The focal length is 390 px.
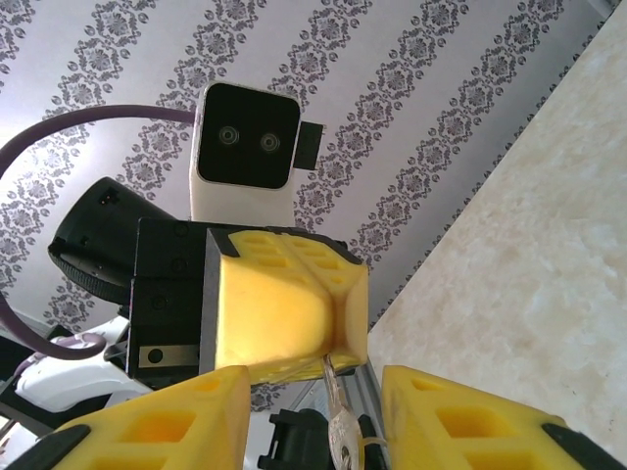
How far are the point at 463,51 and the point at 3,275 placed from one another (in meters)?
0.883

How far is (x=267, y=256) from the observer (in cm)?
12.4

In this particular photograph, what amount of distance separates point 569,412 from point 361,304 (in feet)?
1.040

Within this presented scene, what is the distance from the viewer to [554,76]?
2.168ft

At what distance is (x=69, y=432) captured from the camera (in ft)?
0.203

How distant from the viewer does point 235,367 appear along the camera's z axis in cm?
8.7

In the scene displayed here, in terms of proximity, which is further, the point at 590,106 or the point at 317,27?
the point at 317,27

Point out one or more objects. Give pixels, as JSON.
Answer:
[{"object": "small silver key", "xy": [339, 428]}]

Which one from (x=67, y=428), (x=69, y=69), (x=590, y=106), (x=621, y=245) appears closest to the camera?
(x=67, y=428)

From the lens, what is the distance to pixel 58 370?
1.121 feet

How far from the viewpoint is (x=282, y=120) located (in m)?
0.172

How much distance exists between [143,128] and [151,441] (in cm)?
64.4

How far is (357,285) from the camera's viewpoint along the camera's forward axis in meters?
0.112

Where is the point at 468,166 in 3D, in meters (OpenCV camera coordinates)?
(0.280, -0.131, 0.694)

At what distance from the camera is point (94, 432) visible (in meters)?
0.062

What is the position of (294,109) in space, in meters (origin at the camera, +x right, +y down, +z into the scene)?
(-0.009, -0.058, 0.171)

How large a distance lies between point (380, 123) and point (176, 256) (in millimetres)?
569

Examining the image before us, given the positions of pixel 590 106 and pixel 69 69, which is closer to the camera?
pixel 590 106
